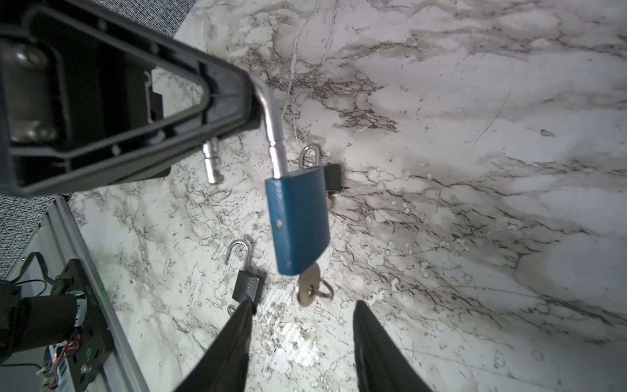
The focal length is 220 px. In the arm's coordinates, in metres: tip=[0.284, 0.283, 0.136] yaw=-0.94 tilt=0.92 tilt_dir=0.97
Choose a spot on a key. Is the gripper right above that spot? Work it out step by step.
Key: at (309, 286)
Going straight down, the gripper lands at: (302, 313)
Offset right in the picture ≈ 0.006 m
Offset up in the picture ≈ 0.009 m
Picture right, in the arm's axes = (cos(yaw), sin(yaw)) = (cos(-0.94), sin(-0.94)) = (0.590, -0.808)
Picture up, in the arm's axes = (-sin(yaw), cos(yaw)) = (0.808, 0.590)
Move = offset right × picture right + offset up × picture up = 0.006 × (0.590, -0.808) + 0.009 × (0.808, 0.590) = (0.011, 0.000) m
New position = tip + move = (0.284, 0.283) + (0.011, 0.000) = (0.295, 0.283) m
Length of the move = √(0.011² + 0.000²) = 0.011 m
Lined up (within 0.02 m)? 0.011 < 0.02, so yes
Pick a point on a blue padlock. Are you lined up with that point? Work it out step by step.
Blue padlock: at (298, 220)
Going straight down, the gripper lands at: (302, 313)
Offset right in the picture ≈ 0.010 m
Offset up in the picture ≈ 0.031 m
Picture right, in the arm's axes = (cos(yaw), sin(yaw)) = (cos(-0.94), sin(-0.94)) = (0.590, -0.808)
Picture up, in the arm's axes = (-sin(yaw), cos(yaw)) = (0.808, 0.590)
Move = offset right × picture right + offset up × picture up = 0.010 × (0.590, -0.808) + 0.031 × (0.808, 0.590) = (0.031, 0.010) m
New position = tip + move = (0.284, 0.283) + (0.031, 0.010) = (0.315, 0.293) m
Length of the move = √(0.031² + 0.010²) = 0.033 m
Lined up (within 0.02 m)? 0.033 ≥ 0.02, so no
